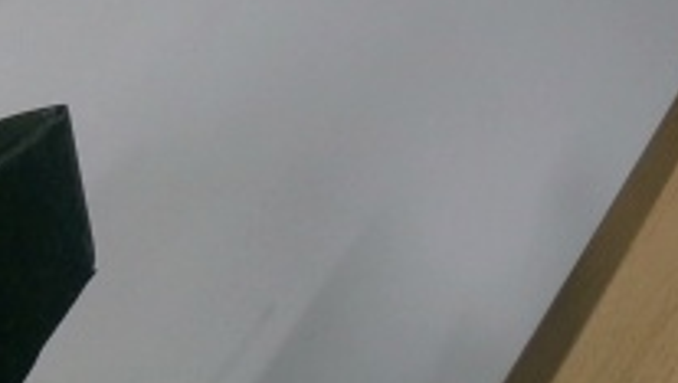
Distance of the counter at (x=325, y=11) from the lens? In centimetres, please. 18.2 cm
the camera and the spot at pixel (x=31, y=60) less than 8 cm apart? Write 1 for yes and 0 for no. 0
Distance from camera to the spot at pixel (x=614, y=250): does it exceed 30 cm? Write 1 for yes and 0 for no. 0
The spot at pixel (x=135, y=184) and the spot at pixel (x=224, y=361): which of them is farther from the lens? the spot at pixel (x=135, y=184)
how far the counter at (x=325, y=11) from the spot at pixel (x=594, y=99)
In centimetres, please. 7.1 cm
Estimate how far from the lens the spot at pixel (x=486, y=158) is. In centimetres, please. 15.4 cm
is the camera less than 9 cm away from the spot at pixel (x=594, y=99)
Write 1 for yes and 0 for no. 0
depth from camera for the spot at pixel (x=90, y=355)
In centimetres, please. 14.4 cm
